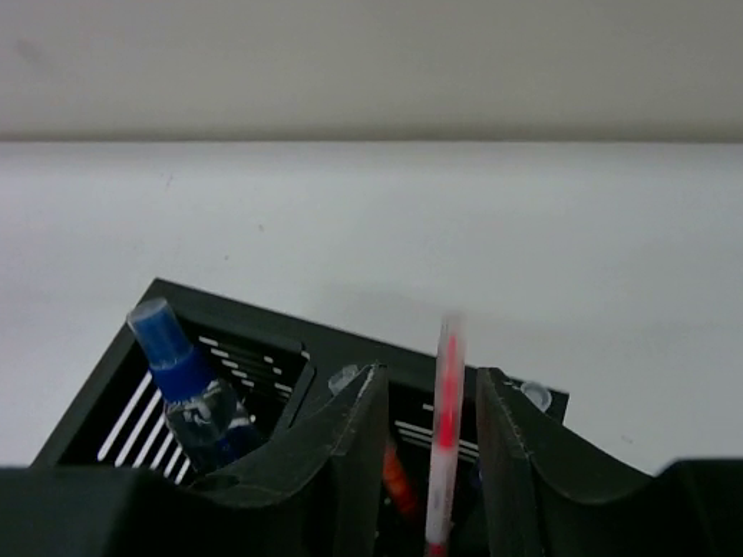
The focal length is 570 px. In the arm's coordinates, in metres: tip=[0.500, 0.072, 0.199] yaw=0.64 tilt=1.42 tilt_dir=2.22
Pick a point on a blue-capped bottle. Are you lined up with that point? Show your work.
Blue-capped bottle: at (188, 382)
Where the gripper would land if lowered straight down: (456, 523)
Offset right in the image ≈ -0.107 m
Offset up in the image ≈ 0.035 m
Image right, in the arm's axes = (cos(yaw), sin(yaw)) = (cos(0.64), sin(0.64)) = (0.802, 0.597)
Image up, in the arm's axes = (-sin(yaw), cos(yaw)) = (-0.597, 0.802)
Move = offset right × image right + offset up × image up = -0.107 × (0.802, 0.597) + 0.035 × (-0.597, 0.802) = (-0.107, -0.036) m
Target = tip + move = (0.500, 0.072) + (-0.107, -0.036) = (0.393, 0.036) m
Length of the move = √((-0.107)² + (-0.036)²) = 0.113 m
Lined up (within 0.02 m)? 0.113 ≥ 0.02, so no
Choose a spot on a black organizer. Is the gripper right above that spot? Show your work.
Black organizer: at (248, 319)
Where the gripper would land if lowered straight down: (456, 523)
Offset right in the image ≈ -0.081 m
Offset up in the image ≈ 0.058 m
Image right, in the arm's axes = (cos(yaw), sin(yaw)) = (cos(0.64), sin(0.64)) = (0.802, 0.597)
Image up, in the arm's axes = (-sin(yaw), cos(yaw)) = (-0.597, 0.802)
Move = offset right × image right + offset up × image up = -0.081 × (0.802, 0.597) + 0.058 × (-0.597, 0.802) = (-0.100, -0.002) m
Target = tip + move = (0.500, 0.072) + (-0.100, -0.002) = (0.400, 0.070) m
Length of the move = √((-0.100)² + (-0.002)²) = 0.100 m
Lined up (within 0.02 m)? 0.100 ≥ 0.02, so no
